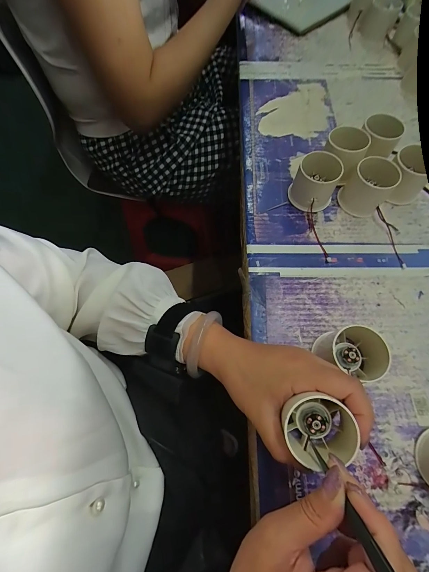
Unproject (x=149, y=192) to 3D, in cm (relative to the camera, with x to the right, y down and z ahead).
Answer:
(-14.6, -20.9, 60.6)

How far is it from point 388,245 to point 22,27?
2.040 feet

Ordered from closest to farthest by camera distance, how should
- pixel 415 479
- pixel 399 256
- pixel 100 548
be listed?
pixel 100 548, pixel 415 479, pixel 399 256

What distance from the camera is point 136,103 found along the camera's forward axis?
1.767 ft

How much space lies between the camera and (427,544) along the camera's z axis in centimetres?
22.7

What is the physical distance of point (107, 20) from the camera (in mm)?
293

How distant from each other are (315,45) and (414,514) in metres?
0.701

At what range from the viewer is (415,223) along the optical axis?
0.348 meters

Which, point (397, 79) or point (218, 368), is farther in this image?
point (397, 79)

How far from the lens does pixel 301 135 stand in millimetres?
414

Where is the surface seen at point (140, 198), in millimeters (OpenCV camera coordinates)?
(-188, -221, 687)

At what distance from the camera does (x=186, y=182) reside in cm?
59.6

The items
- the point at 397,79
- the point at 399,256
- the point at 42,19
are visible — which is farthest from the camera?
the point at 397,79

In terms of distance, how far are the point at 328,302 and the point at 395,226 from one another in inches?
5.74

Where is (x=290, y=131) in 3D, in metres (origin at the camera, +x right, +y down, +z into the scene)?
(0.116, -0.237, 0.414)

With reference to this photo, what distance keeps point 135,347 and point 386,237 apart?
13.12 inches

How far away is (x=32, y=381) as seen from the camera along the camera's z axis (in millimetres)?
177

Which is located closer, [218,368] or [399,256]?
[218,368]

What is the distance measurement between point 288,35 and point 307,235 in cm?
43.7

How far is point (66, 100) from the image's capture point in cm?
50.9

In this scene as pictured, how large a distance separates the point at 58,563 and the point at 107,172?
62.7 cm

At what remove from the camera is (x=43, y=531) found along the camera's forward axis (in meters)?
0.162

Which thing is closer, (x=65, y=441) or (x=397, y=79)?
(x=65, y=441)
